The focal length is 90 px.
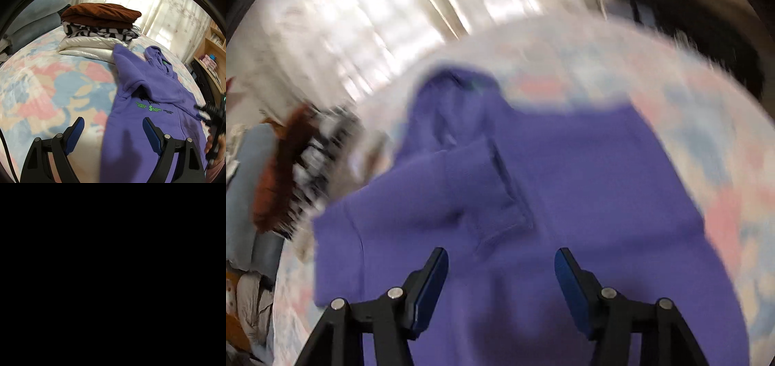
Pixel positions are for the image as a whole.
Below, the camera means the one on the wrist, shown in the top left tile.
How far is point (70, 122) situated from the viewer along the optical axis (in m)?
0.145

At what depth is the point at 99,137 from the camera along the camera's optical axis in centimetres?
14.6

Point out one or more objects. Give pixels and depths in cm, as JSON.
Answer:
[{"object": "pastel floral bed cover", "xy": [49, 91], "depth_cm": 16.7}, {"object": "purple hoodie", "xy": [148, 112], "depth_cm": 20.3}]

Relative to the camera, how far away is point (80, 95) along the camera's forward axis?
0.187 m

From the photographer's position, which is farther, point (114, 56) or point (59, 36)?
point (59, 36)

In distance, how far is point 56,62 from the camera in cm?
23.1

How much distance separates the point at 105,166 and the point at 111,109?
0.391ft

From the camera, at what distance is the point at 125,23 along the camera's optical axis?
209 millimetres

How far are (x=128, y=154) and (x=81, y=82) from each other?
0.192 metres

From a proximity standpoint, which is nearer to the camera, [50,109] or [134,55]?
[50,109]

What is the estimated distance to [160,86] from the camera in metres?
0.288

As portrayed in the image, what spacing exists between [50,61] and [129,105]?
0.956 feet

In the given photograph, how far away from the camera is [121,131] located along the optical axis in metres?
0.155

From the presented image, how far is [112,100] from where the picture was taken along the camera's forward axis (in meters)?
0.203

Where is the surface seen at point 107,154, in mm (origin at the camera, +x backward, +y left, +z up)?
(-119, 9, -96)

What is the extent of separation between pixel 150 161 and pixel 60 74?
0.296 metres

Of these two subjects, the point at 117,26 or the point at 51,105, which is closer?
the point at 51,105

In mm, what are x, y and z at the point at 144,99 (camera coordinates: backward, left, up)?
(-229, -87, -10)
